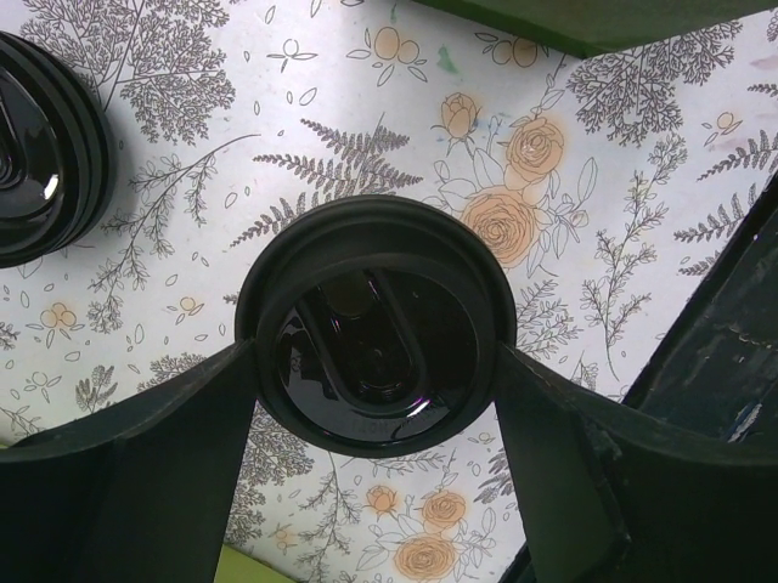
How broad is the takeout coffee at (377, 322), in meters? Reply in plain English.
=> The breadth of the takeout coffee at (377, 322) is about 0.080 m.
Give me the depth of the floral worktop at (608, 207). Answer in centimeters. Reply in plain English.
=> The floral worktop at (608, 207) lies at roughly 23.3 cm from the camera.
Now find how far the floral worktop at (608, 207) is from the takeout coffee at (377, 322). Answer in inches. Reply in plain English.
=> The direct distance between the takeout coffee at (377, 322) and the floral worktop at (608, 207) works out to 6.1 in.
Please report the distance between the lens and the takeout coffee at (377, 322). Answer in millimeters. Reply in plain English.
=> In this image, the depth of the takeout coffee at (377, 322) is roughly 139 mm.
